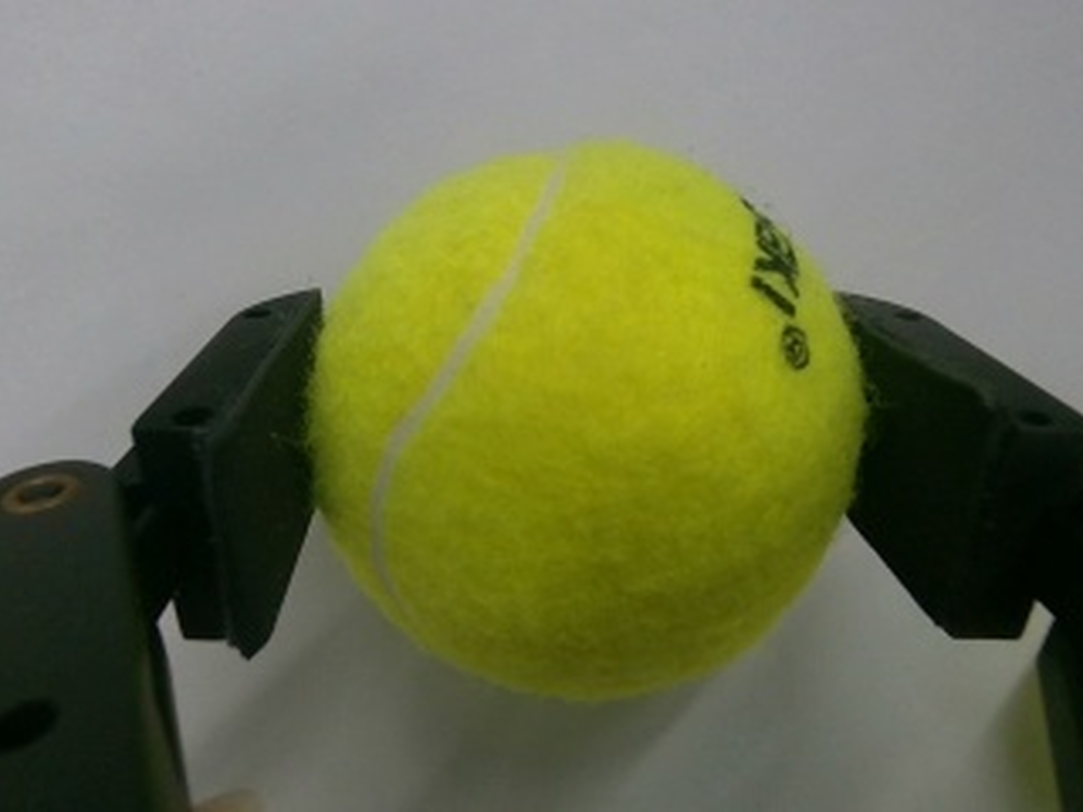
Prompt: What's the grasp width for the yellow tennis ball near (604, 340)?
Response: 6.4 cm

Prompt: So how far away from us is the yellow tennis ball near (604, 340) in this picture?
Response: 7.3 cm

